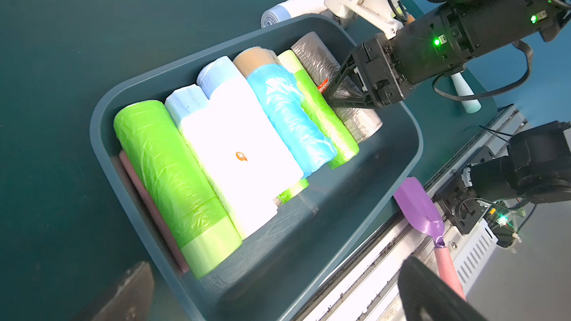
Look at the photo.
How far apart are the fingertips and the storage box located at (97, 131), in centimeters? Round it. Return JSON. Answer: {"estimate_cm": 19}
